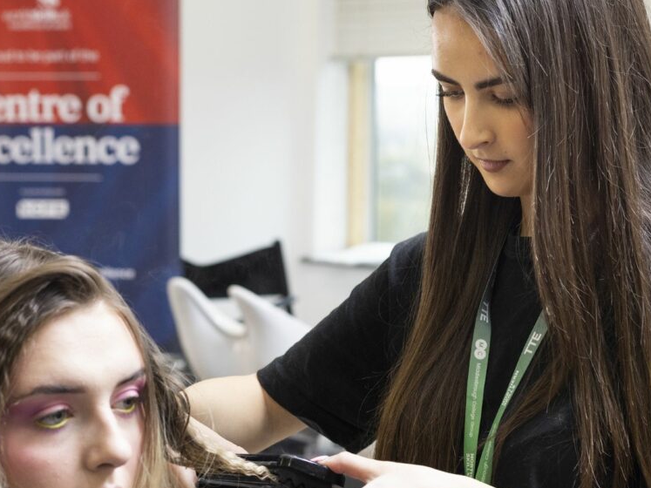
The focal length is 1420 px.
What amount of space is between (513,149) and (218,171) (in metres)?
3.99

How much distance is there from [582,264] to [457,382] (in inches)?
7.3

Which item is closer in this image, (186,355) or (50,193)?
(186,355)

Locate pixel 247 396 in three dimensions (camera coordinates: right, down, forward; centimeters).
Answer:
(-8, 16, 153)

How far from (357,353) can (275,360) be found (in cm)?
9

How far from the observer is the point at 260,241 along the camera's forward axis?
538cm

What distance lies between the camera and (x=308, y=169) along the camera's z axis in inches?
214

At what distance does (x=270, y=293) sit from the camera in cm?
388

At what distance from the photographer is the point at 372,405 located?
155cm

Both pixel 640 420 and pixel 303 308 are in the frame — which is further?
pixel 303 308

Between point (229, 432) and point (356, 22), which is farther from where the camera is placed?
point (356, 22)

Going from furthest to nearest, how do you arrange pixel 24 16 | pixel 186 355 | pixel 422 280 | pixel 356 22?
pixel 356 22 > pixel 24 16 > pixel 186 355 > pixel 422 280

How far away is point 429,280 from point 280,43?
4070 millimetres

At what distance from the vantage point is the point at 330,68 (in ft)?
17.9

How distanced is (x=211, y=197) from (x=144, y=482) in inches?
160

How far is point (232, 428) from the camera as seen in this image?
1.52 meters

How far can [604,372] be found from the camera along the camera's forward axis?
1.26 meters

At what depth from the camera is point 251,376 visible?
1.58m

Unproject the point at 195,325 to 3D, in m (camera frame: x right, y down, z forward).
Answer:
(-0.31, 0.20, 3.40)

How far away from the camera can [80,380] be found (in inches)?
42.2

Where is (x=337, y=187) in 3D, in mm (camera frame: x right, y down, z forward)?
(46, -215, 5518)

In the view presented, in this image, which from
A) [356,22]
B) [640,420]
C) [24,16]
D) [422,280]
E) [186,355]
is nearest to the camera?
[640,420]

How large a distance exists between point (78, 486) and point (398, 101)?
4358 millimetres
